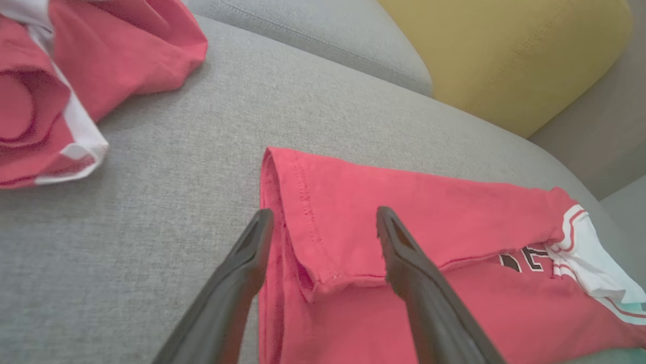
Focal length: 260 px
**Question:** Less than 100mm between the lens and point (244, 291)? Return JSON.
**Answer:** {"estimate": true}

**Question:** Estimate depth: point (426, 58). Measure in mm. Return JSON.
**Answer:** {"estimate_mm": 758}

**Question:** How far does point (59, 335) lie from the point of view of this shot in mm? Return JSON.
**Answer:** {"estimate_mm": 91}

